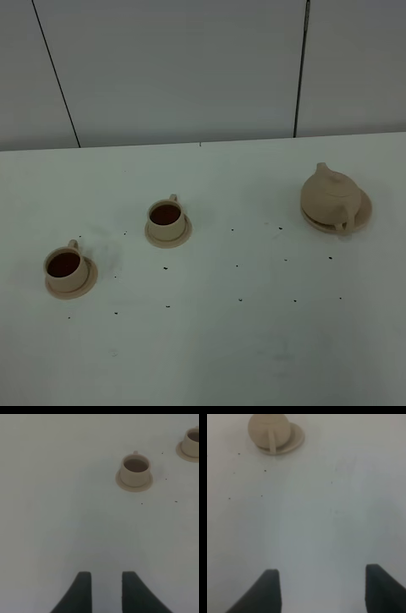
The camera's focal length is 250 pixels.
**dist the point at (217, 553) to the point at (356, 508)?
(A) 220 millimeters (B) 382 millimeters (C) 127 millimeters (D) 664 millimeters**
A

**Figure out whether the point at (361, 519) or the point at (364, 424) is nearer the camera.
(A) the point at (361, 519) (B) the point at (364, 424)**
A

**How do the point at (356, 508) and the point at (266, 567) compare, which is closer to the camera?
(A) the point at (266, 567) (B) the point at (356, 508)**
A

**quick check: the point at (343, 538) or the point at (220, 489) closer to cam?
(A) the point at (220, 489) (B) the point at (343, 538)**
B

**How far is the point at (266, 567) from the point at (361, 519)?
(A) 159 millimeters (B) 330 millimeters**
A

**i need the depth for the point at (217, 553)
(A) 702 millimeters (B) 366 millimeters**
B

